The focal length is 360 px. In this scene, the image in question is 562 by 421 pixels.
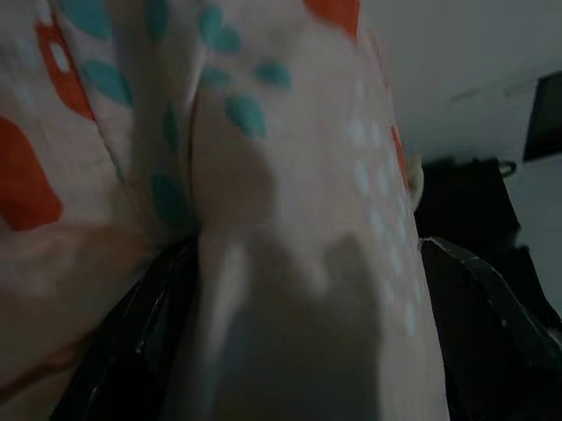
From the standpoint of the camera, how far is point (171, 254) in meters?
0.09

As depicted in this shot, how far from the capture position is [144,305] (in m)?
0.07

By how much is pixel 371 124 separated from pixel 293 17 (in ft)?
0.14

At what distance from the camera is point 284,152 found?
9.4 centimetres

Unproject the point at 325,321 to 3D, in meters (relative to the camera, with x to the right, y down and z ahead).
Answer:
(0.010, 0.026, 0.083)

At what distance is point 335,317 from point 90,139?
0.07 metres

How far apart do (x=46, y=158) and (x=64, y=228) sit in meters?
0.02

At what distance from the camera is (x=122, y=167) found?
3.61 inches

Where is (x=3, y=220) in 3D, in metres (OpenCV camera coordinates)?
(-0.065, 0.002, 0.082)

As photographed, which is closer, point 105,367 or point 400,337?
point 105,367

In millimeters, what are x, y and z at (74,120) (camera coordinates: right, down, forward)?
(-52, -22, 88)

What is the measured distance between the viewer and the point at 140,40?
93 millimetres

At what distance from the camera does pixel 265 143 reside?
91 mm

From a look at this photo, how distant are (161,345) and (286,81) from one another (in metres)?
0.07

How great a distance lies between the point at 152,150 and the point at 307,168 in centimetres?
4.1

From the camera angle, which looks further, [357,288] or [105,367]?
[357,288]

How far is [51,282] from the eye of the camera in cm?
8.4

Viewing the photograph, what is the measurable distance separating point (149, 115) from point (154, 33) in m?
0.02

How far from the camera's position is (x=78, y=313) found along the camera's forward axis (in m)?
0.08

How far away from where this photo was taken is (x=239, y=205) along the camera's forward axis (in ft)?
0.29
